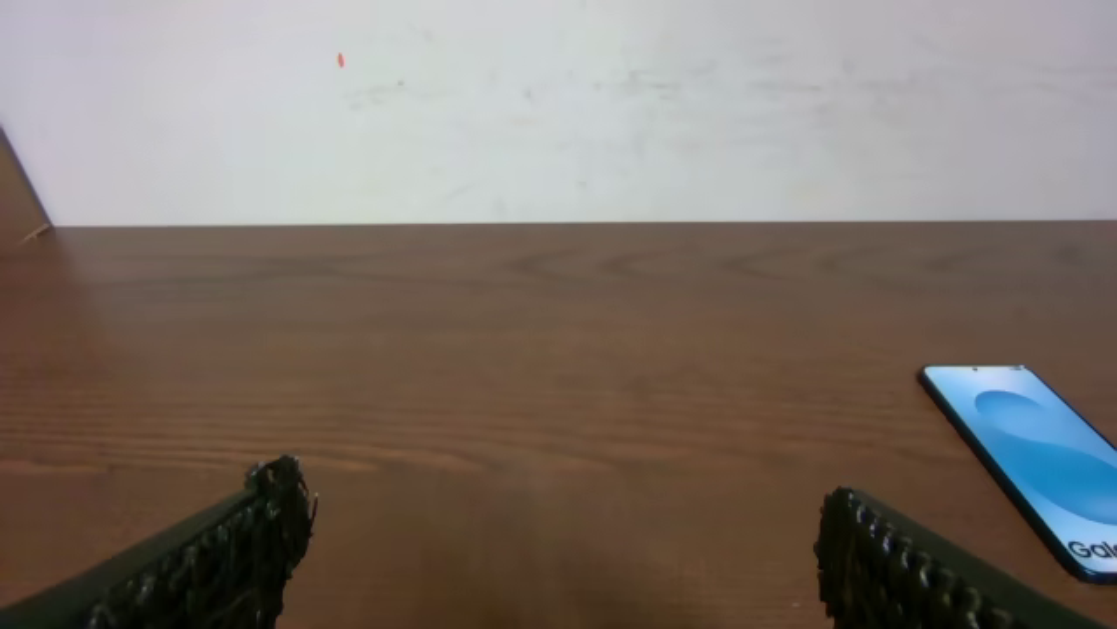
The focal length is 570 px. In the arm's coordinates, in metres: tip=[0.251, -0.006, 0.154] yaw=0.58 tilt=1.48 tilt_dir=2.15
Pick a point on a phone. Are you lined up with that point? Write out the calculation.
Phone: pixel (1049, 456)
Spot straight below the gripper: below the image
Gap right in the image: about 0.275 m
Gap up in the image: about 0.164 m
Image right, in the arm's axes = (cos(yaw), sin(yaw)) = (cos(0.58), sin(0.58)) = (0.836, 0.548)
Image up, in the arm's axes = (-sin(yaw), cos(yaw)) = (-0.548, 0.836)
Move = gap right * image right + gap up * image up = 0.275 * (0.836, 0.548) + 0.164 * (-0.548, 0.836) = (0.140, 0.288) m
Goal = tip + move = (0.251, -0.006) + (0.140, 0.288) = (0.391, 0.282) m
Length of the move = sqrt(0.140^2 + 0.288^2) = 0.320 m
Lined up (within 0.02 m)? 0.320 >= 0.02, so no
